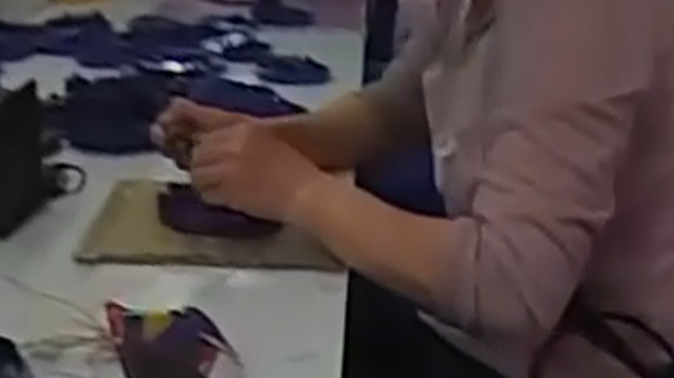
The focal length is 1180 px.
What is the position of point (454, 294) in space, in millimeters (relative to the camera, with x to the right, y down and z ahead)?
(94, 85, 943)

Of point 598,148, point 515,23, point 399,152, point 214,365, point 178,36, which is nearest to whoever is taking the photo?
point 214,365

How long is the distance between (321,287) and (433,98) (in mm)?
251

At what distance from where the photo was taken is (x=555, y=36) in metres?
1.028

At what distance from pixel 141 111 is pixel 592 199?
0.597 meters

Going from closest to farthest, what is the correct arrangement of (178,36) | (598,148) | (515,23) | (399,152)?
(598,148), (515,23), (399,152), (178,36)

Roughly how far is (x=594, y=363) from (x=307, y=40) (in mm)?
1064

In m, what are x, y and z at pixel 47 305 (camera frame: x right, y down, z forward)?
(-0.199, 0.081, 0.830)

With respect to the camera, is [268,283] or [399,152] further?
[399,152]

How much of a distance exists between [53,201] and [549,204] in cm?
47.6

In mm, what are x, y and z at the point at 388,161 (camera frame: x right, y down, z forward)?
(52, -27, 1188)

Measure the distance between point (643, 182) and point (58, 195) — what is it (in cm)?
53.9

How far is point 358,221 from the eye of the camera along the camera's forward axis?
0.952 metres

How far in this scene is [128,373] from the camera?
2.424 feet

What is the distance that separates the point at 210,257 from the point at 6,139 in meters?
0.214

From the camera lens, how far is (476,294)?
93.5 centimetres

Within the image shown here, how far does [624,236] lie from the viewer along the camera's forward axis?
0.991m

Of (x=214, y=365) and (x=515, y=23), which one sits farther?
(x=515, y=23)

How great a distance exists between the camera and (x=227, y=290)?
94.9 cm

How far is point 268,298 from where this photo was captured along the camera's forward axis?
954mm

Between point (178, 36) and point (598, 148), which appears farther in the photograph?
point (178, 36)

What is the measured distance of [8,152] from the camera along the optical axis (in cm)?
106.0

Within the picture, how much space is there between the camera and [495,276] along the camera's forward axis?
921 millimetres
